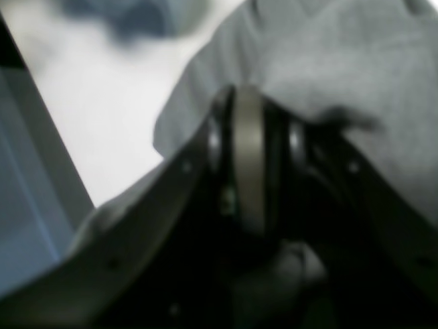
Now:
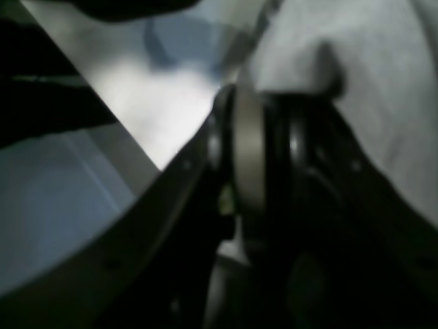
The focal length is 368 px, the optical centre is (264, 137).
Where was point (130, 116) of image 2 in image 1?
[24, 23]
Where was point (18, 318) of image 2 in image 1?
on the gripper
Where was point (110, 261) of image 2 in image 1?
on the gripper
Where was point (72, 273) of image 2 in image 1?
on the gripper
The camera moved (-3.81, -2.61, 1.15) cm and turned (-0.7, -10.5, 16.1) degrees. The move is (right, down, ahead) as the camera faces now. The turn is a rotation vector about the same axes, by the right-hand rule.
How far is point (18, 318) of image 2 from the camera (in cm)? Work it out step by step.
In image 1: it moves with the camera, so can't triangulate
Depth ≈ 4.8 cm
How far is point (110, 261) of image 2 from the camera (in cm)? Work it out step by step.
In image 1: it moves with the camera, so can't triangulate
Depth ≈ 5.9 cm
